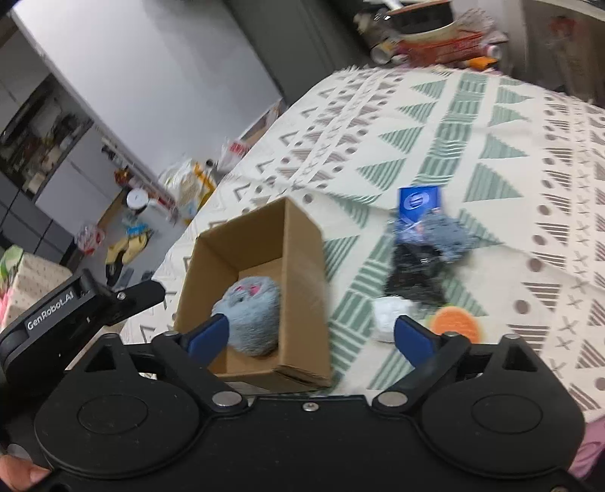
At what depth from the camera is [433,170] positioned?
1.183ft

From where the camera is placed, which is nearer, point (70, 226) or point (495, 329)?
point (495, 329)

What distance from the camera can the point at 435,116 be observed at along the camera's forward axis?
16.22 inches

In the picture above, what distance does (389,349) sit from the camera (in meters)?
0.26

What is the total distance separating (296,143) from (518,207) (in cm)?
41.9

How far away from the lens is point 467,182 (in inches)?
12.39

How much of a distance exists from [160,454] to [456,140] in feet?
1.51

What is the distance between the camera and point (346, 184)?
0.42m

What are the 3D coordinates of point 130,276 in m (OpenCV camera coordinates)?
(-1.052, 0.158, 1.407)

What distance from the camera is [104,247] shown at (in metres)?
1.84

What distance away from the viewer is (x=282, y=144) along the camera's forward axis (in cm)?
56.1

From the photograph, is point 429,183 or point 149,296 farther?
point 429,183

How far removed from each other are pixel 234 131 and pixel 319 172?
48.33 inches

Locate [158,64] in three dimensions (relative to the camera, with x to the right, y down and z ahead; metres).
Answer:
(-0.738, -0.900, 1.009)

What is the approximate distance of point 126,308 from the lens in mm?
143

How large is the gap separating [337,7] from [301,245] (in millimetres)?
744

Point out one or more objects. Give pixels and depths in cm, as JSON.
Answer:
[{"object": "patterned cloth", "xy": [492, 133], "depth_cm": 33.9}, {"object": "plush", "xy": [250, 318], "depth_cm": 28.1}, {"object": "blue packet", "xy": [420, 203], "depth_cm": 29.2}, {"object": "box", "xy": [303, 242], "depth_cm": 30.3}]

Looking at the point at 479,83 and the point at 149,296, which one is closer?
the point at 149,296
